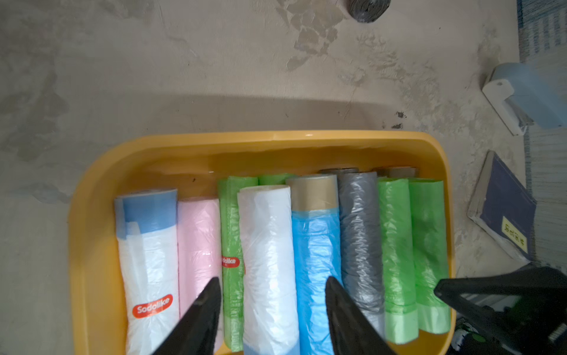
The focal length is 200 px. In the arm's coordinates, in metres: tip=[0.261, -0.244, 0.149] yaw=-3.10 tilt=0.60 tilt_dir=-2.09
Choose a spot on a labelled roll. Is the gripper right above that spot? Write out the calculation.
Labelled roll: pixel (146, 261)
Going straight down, the gripper lands at: (248, 246)
Gap right in the picture ~ -0.073 m
Gap up in the picture ~ -0.012 m
Picture right, in the arm's axes = (cos(yaw), sin(yaw)) = (cos(-3.10), sin(-3.10)) = (-0.999, -0.042)
Picture up, in the arm's axes = (-sin(yaw), cos(yaw)) = (0.042, -0.999)
Move = gap right * picture right + gap up * picture up = -0.073 * (-0.999, -0.042) + (-0.012) * (0.042, -0.999) = (0.072, 0.015) m
Goal = tip + move = (0.261, -0.244) + (0.072, 0.015) = (0.333, -0.229) m
Length of the move = sqrt(0.072**2 + 0.015**2) = 0.074 m
Lined up (within 0.02 m)? 0.074 >= 0.02, so no
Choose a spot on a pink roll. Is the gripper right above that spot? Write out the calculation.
Pink roll: pixel (197, 240)
Going straight down, the gripper lands at: (248, 246)
Gap right in the picture ~ -0.037 m
Gap up in the picture ~ -0.002 m
Picture right, in the arm's axes = (cos(yaw), sin(yaw)) = (cos(-3.10), sin(-3.10)) = (-0.999, -0.042)
Picture up, in the arm's axes = (-sin(yaw), cos(yaw)) = (0.042, -0.999)
Move = gap right * picture right + gap up * picture up = -0.037 * (-0.999, -0.042) + (-0.002) * (0.042, -0.999) = (0.037, 0.004) m
Goal = tip + move = (0.261, -0.244) + (0.037, 0.004) = (0.298, -0.240) m
Length of the move = sqrt(0.037**2 + 0.004**2) = 0.037 m
Lined up (within 0.02 m)? 0.037 >= 0.02, so no
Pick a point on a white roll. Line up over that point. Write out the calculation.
White roll: pixel (266, 261)
Going straight down, the gripper lands at: (248, 246)
Gap right in the picture ~ 0.013 m
Gap up in the picture ~ -0.011 m
Picture right, in the arm's axes = (cos(yaw), sin(yaw)) = (cos(-3.10), sin(-3.10)) = (-0.999, -0.042)
Picture up, in the arm's axes = (-sin(yaw), cos(yaw)) = (0.042, -0.999)
Move = gap right * picture right + gap up * picture up = 0.013 * (-0.999, -0.042) + (-0.011) * (0.042, -0.999) = (-0.013, 0.010) m
Goal = tip + move = (0.261, -0.244) + (-0.013, 0.010) = (0.248, -0.234) m
Length of the move = sqrt((-0.013)**2 + 0.010**2) = 0.016 m
Already lined up (within 0.02 m)? 0.016 < 0.02, so yes
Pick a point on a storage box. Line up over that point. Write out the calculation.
Storage box: pixel (260, 135)
Going straight down, the gripper lands at: (248, 246)
Gap right in the picture ~ 0.010 m
Gap up in the picture ~ 0.079 m
Picture right, in the arm's axes = (cos(yaw), sin(yaw)) = (cos(-3.10), sin(-3.10)) = (-0.999, -0.042)
Picture up, in the arm's axes = (-sin(yaw), cos(yaw)) = (0.042, -0.999)
Move = gap right * picture right + gap up * picture up = 0.010 * (-0.999, -0.042) + 0.079 * (0.042, -0.999) = (-0.007, -0.079) m
Goal = tip + move = (0.261, -0.244) + (-0.007, -0.079) = (0.254, -0.323) m
Length of the move = sqrt((-0.007)**2 + (-0.079)**2) = 0.079 m
Already lined up (within 0.02 m)? 0.079 >= 0.02, so no
